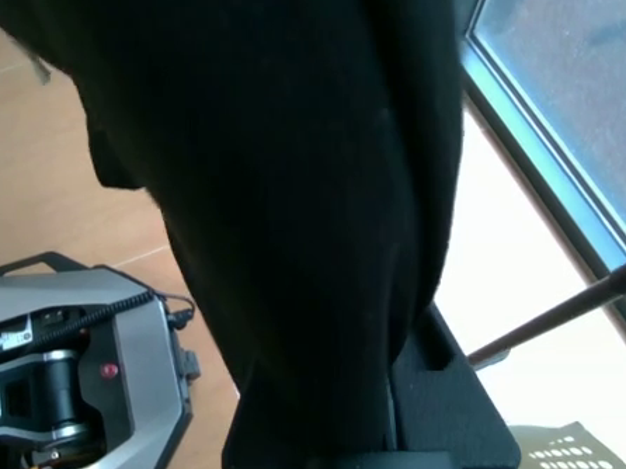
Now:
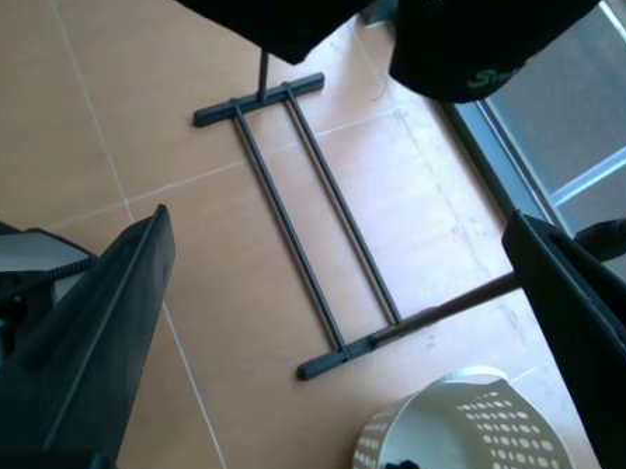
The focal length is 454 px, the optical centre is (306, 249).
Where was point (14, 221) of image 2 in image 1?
[82, 258]
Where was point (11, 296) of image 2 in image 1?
[77, 329]
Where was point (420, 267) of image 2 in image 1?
[482, 301]
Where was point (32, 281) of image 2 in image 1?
[96, 314]
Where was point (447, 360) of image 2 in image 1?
[515, 401]
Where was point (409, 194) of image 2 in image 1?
[467, 225]
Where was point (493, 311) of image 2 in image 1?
[566, 348]
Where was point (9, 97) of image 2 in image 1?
[85, 147]
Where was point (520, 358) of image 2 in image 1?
[600, 401]
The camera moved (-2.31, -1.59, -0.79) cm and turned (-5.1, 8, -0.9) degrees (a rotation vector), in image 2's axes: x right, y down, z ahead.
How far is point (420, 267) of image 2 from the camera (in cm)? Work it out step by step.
Match in image 1: (482, 301)
Lens distortion: small
Corrected for the turn = (482, 301) rotated by (5.1, -8, 0.9) degrees = (411, 261)
Disparity in x = 411 − 420 = -9 px, too small to triangulate
Estimated depth ≈ 118.9 cm
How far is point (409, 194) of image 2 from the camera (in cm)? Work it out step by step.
Match in image 1: (467, 225)
Lens distortion: small
Corrected for the turn = (467, 225) rotated by (5.1, -8, 0.9) degrees = (400, 188)
Disparity in x = 400 − 409 = -9 px, too small to triangulate
Estimated depth ≈ 123.2 cm
